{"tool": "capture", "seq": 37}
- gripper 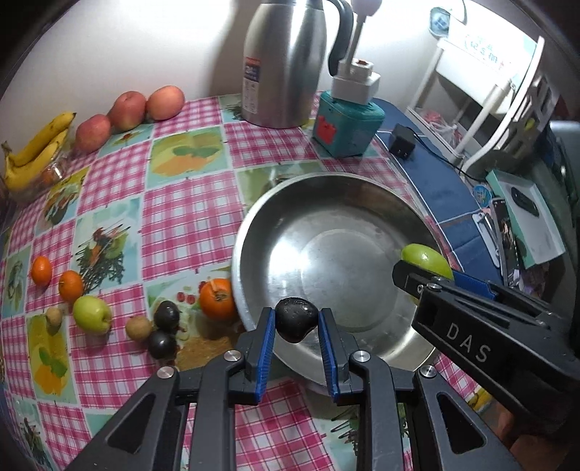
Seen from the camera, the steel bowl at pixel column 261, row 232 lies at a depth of 212 mm.
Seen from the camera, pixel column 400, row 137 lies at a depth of 313 mm.
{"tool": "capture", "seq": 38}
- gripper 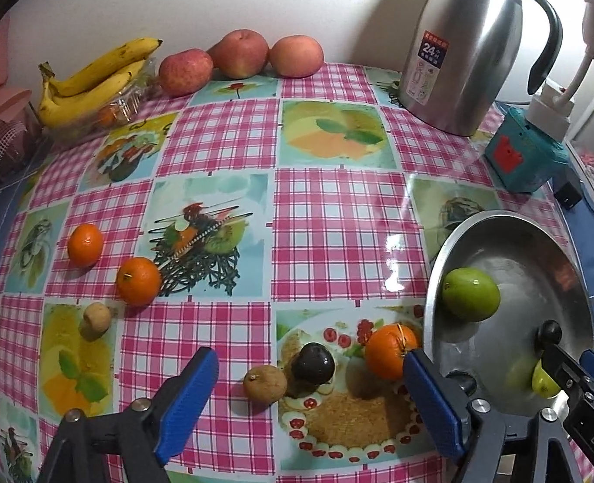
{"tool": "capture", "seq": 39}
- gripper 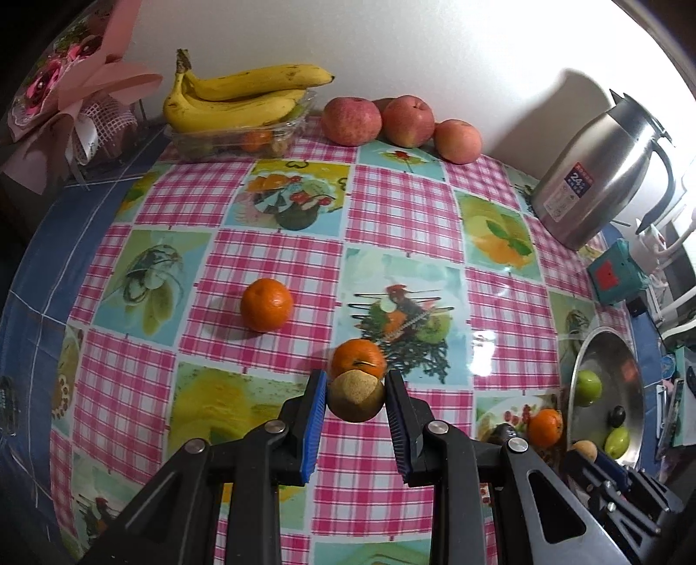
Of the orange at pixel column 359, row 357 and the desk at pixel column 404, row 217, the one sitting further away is the desk.
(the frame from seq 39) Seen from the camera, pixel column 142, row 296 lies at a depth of 194 mm.
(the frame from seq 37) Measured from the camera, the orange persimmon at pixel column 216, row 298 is 168 mm away.
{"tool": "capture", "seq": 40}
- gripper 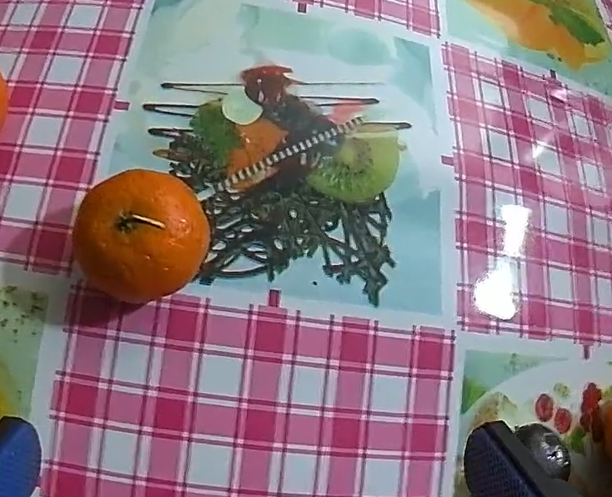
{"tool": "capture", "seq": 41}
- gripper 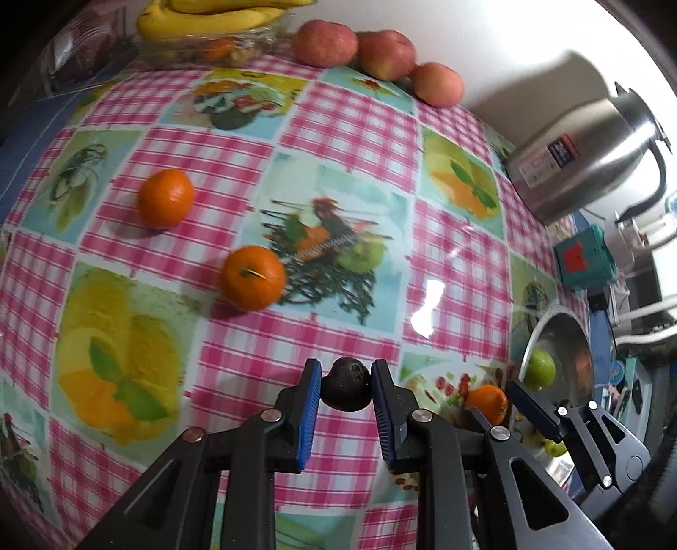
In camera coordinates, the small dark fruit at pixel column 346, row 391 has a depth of 116 mm.
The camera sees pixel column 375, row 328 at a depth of 170 mm.
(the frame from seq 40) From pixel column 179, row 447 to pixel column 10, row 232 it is 85 mm.
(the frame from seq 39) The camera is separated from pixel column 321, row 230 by 245 mm.
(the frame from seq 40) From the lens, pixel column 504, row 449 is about 96 mm away.
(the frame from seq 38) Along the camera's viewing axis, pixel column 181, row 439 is 60 mm out.
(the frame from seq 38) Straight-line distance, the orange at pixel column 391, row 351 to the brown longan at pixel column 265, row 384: 77 mm.
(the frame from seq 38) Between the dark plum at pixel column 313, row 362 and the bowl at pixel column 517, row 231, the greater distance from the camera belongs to the bowl.
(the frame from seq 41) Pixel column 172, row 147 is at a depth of 149 mm.
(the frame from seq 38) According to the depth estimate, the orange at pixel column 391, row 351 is 141 mm from the camera.
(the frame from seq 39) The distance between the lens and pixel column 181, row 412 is 165 mm.
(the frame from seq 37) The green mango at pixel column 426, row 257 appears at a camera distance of 133 mm.
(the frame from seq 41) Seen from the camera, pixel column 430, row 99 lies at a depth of 251 mm.
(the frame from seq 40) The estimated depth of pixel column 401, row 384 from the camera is 156 mm.
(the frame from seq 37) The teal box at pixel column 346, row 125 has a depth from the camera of 251 mm.
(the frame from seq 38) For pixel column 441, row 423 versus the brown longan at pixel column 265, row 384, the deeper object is the brown longan at pixel column 265, row 384.
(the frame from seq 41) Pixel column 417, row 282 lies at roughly 188 mm from the camera.
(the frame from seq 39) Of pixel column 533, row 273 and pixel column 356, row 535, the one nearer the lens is pixel column 356, row 535.
